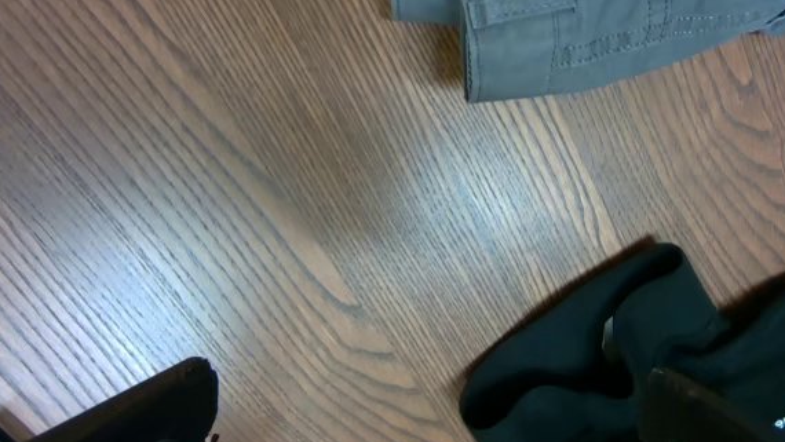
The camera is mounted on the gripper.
Is the gap between the gripper fingertips and the grey garment located at (565, 33) at most 10 centimetres, measured in a straight line? (yes/no)

No

With the grey garment located at (565, 33) as the goal, is the required motion of the cloth located at (780, 360) to the left or to the right in the image?

left

Judging by depth from the camera, is the grey garment located at (565, 33) farther or closer than the cloth located at (780, 360)?

closer

As seen in the frame, should the grey garment located at (565, 33) be carried up or down to reach the cloth located at (780, 360)?

down

